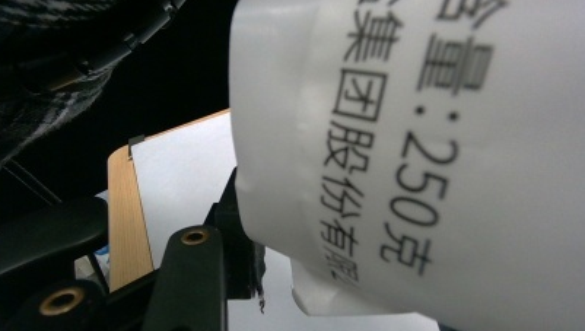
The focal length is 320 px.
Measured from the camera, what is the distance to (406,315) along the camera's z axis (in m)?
0.17

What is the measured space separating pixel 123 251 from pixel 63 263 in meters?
0.11

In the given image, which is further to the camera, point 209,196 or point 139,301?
point 209,196

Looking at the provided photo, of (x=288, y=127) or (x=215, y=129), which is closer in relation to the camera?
(x=288, y=127)

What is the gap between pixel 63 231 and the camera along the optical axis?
1.094ft

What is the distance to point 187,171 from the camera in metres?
0.32

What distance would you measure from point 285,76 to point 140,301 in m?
0.06

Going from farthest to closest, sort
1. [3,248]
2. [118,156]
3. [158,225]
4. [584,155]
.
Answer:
[118,156], [3,248], [158,225], [584,155]

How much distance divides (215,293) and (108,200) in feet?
1.05

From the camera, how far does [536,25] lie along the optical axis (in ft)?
0.13

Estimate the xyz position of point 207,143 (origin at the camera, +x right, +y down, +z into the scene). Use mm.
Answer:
(-93, -24, 348)

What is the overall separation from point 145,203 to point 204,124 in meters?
0.13

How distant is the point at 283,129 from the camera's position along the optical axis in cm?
6.3

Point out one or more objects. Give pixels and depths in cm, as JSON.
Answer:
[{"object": "printed pouch", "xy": [431, 137], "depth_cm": 4.7}]

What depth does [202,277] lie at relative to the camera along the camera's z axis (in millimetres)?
68

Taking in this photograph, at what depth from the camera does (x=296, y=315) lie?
7.04 inches

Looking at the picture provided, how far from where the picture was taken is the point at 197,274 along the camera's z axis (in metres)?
0.07

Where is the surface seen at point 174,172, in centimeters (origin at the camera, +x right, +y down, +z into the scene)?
(-11.9, 0.7, 31.7)
